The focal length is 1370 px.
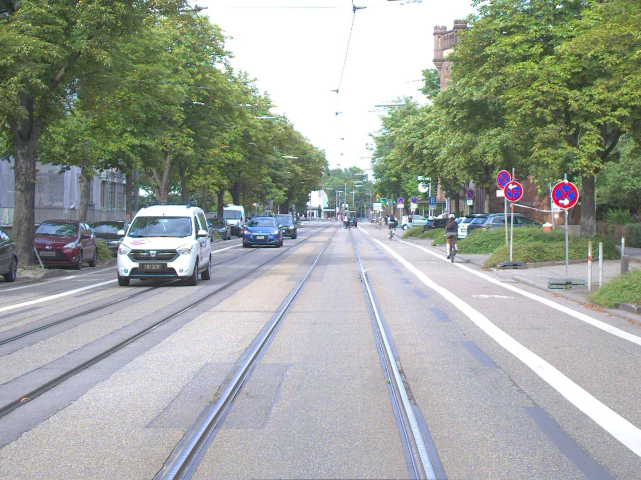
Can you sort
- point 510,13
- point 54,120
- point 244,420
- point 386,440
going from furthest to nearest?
point 510,13
point 54,120
point 244,420
point 386,440

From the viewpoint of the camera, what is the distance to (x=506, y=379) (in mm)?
12847

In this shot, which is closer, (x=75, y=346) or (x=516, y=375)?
(x=516, y=375)

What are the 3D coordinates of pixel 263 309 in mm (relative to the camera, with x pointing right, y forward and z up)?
(-909, 21909, -1109)

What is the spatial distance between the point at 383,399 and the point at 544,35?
3290 cm

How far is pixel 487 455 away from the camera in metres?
8.71

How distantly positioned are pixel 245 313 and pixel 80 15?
1693 cm

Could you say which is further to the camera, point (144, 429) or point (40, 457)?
point (144, 429)

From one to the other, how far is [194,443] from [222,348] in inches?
253

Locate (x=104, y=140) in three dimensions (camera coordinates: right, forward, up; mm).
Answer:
(-7280, 46308, 3347)

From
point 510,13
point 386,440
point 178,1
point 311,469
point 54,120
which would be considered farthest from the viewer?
point 510,13

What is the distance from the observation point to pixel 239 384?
1245cm

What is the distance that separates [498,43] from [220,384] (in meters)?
33.6

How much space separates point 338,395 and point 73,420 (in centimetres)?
247

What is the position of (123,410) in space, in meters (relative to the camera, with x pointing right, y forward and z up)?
(-1.51, 10.57, -1.30)

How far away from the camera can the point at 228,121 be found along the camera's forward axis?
257 feet

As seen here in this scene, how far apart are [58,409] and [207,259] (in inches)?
772

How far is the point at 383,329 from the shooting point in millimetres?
18437

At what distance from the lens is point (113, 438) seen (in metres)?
9.25

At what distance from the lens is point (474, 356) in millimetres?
15004

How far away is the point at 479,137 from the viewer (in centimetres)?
6933

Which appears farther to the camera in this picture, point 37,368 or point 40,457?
point 37,368

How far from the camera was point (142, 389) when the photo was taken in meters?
11.9
